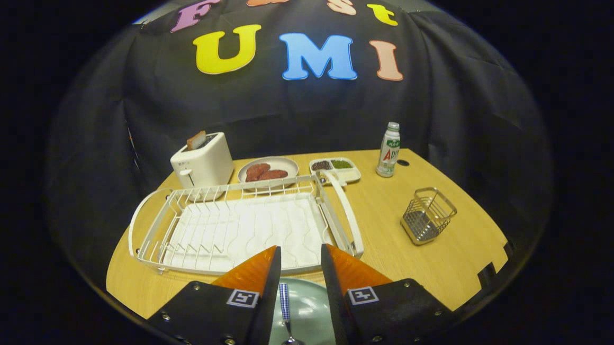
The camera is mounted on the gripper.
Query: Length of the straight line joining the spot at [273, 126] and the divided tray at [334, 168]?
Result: 14.7 in
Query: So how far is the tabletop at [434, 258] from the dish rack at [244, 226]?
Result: 16.0 in
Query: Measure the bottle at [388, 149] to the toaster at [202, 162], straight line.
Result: 20.1 in
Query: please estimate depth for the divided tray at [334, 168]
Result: 21.7 in
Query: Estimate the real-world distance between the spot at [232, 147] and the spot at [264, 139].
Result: 6.2 in
